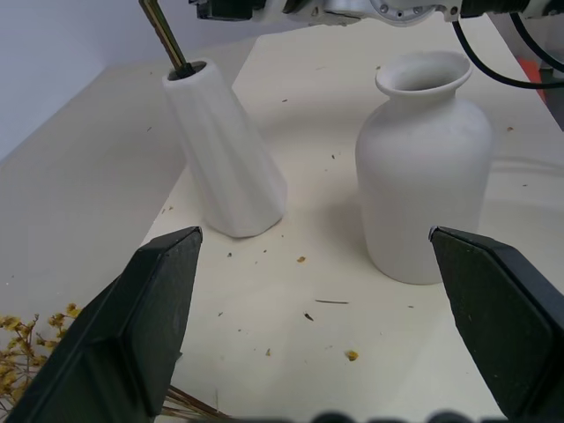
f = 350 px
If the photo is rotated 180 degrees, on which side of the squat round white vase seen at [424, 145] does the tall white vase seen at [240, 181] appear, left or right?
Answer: right
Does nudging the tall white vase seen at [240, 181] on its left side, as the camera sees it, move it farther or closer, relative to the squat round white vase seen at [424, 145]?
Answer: closer
